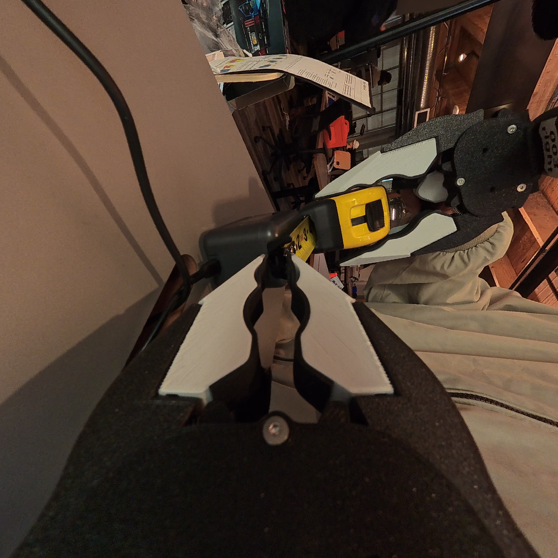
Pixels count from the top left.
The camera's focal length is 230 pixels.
Give the depth of the spot at (462, 398) relative to the camera. (Unit: cm)
Answer: The camera's distance to the spot at (462, 398) comes out to 22.0 centimeters.
Is the spot at (75, 194) further away from the camera than the spot at (334, 231)?
Answer: Nope.
Please tell me the depth of the spot at (41, 54) as seen from the camera. (Unit: cm)
Answer: The distance between the lens and the spot at (41, 54) is 9.2 centimeters.
Depth of the spot at (521, 179) from the viewer? (Unit: cm)
Answer: The estimated depth of the spot at (521, 179) from the camera is 18.1 centimeters.
Of the spot at (360, 204) and the spot at (98, 129), which sits deeper in the scene?
Answer: Between the spot at (360, 204) and the spot at (98, 129), the object deeper in the scene is the spot at (360, 204).
distance the spot at (98, 129) and the spot at (360, 204)
(Unit: cm)
Answer: A string stretched from the spot at (98, 129) to the spot at (360, 204) would measure 17.8 centimeters.
